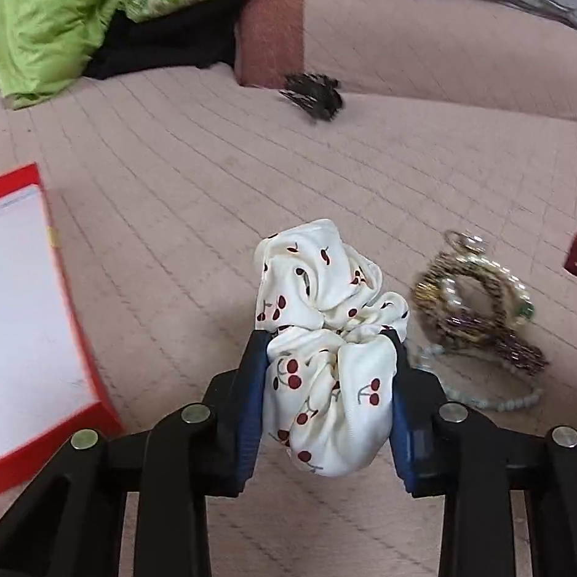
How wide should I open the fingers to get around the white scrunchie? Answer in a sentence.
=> Side to side, the width of the white scrunchie is about 35 millimetres.
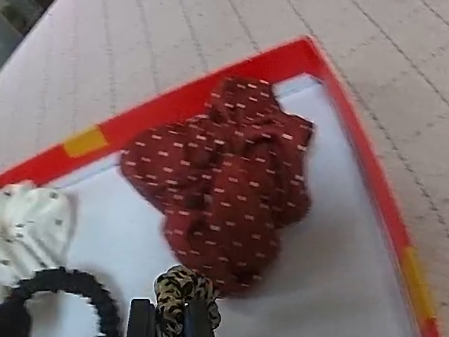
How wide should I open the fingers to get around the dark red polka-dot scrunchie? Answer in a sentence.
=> Side to side, the width of the dark red polka-dot scrunchie is about 67 millimetres.
